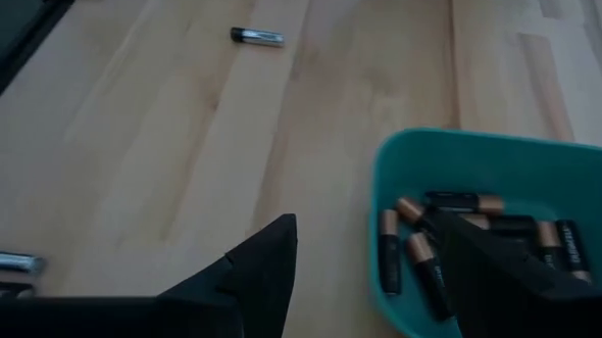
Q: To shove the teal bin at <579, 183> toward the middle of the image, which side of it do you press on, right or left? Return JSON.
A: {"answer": "right"}
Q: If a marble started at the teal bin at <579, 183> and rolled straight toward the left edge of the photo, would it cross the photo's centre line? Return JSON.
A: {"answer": "yes"}
